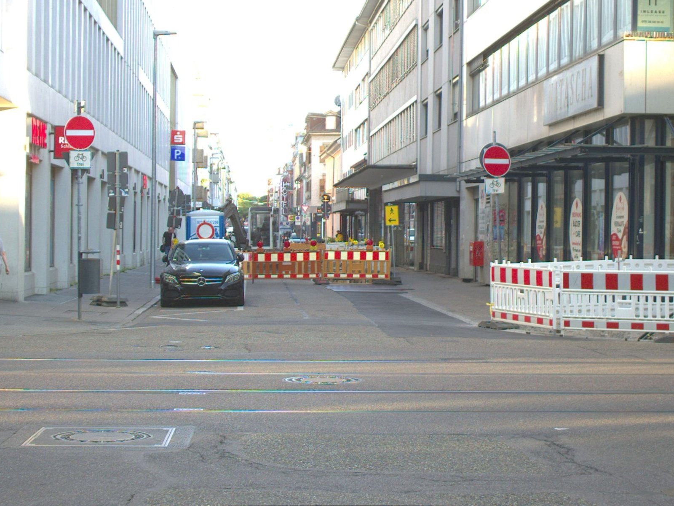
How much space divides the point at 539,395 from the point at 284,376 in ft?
10.3

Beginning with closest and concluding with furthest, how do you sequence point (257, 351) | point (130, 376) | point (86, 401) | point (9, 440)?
1. point (9, 440)
2. point (86, 401)
3. point (130, 376)
4. point (257, 351)

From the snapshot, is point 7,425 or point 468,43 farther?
point 468,43

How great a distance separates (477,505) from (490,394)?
239 inches

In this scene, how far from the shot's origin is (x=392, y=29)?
77.5 metres

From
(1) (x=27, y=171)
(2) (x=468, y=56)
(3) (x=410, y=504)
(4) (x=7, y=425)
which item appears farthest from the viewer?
(2) (x=468, y=56)

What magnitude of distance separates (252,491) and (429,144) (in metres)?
51.7

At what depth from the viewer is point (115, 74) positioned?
147 ft

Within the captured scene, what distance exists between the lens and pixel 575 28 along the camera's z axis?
32.3 meters

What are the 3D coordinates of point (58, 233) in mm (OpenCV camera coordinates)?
(-6305, -438, 32641)

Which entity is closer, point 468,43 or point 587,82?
point 587,82

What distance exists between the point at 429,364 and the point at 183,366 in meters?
3.02

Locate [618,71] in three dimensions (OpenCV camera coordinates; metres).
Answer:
(5.37, -3.43, 27.53)

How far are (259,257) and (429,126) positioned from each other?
16.9 metres

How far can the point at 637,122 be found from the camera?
26.9m

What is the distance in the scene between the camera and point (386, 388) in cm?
1464

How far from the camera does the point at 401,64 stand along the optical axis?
7179 centimetres

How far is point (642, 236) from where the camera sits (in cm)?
2689

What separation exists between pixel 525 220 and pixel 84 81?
12.6m

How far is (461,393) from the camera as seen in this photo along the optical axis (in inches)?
562

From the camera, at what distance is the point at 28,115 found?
2862 centimetres

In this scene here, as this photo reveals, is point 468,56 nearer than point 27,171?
No

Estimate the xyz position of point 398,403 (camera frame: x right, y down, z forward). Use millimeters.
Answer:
(578, 1404, 13554)
